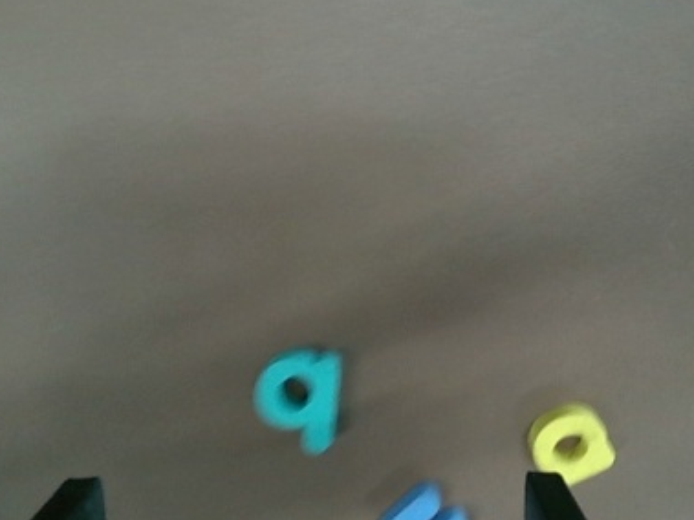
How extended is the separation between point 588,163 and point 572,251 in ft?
0.093

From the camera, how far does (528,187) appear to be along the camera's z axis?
0.218 meters

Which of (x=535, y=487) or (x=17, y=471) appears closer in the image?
(x=535, y=487)

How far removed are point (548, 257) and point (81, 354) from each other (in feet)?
0.497

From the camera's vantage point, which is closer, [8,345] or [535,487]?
[535,487]

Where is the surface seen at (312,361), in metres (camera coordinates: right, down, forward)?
(-0.011, 0.032, 0.224)

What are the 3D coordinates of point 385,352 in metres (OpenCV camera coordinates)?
(0.013, 0.030, 0.232)

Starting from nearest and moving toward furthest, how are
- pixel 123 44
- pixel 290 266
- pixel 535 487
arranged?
1. pixel 535 487
2. pixel 123 44
3. pixel 290 266

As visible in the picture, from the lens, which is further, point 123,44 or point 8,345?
point 8,345

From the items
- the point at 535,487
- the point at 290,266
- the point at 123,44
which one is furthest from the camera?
the point at 290,266

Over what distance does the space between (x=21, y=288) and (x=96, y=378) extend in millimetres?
37

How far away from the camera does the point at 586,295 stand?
0.229 metres

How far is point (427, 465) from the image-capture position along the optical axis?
0.244 m

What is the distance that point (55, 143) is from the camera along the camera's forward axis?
21.0cm

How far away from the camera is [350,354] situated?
0.760ft

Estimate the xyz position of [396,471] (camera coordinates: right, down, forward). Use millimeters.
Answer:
(17, 71, 244)

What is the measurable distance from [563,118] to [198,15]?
112 millimetres

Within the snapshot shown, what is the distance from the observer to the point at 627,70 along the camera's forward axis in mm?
209

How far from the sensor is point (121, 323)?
226mm

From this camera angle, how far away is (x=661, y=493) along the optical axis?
0.250m

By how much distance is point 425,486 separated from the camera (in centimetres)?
24.5

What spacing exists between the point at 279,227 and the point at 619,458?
14.2cm
